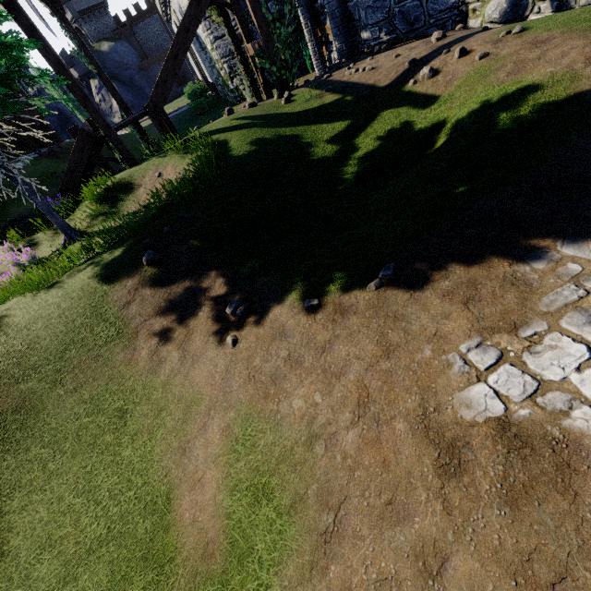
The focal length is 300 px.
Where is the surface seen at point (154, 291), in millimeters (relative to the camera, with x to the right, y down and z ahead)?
(-2548, -75, 5348)

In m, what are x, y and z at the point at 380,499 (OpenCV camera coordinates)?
(0.64, 1.54, 2.23)

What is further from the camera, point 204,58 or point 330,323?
point 204,58

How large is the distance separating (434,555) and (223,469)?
6.37 ft

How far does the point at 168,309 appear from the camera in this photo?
16.6 feet

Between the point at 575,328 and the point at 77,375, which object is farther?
the point at 77,375

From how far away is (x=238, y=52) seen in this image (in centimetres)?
1421

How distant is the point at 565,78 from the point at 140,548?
817cm

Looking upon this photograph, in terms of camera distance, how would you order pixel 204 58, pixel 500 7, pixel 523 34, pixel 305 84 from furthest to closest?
pixel 204 58, pixel 305 84, pixel 500 7, pixel 523 34

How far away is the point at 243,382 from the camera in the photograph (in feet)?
11.6

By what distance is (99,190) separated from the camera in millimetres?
9484

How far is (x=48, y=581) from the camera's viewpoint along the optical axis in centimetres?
299

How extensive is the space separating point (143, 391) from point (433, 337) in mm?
3864

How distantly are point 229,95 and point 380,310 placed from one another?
2401 cm

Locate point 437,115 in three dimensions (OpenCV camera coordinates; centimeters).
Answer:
(280, -355, 584)

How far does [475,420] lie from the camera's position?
2.27 m

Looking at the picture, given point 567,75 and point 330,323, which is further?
point 567,75

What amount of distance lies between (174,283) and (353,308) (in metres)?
3.45

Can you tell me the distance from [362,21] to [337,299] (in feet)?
39.5

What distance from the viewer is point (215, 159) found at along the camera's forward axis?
7676 mm

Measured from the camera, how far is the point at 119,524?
3107 mm

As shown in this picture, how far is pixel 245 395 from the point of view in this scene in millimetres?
3398

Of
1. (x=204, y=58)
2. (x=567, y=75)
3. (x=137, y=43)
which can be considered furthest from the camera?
(x=137, y=43)
